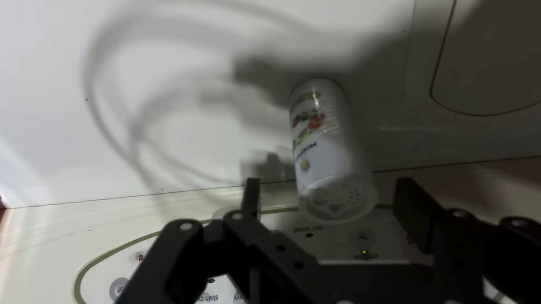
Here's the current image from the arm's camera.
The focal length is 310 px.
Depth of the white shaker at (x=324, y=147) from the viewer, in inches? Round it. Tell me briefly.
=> From the lens, the white shaker at (x=324, y=147) is about 6 inches away.
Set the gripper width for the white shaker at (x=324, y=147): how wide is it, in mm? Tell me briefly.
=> The estimated width of the white shaker at (x=324, y=147) is 37 millimeters.
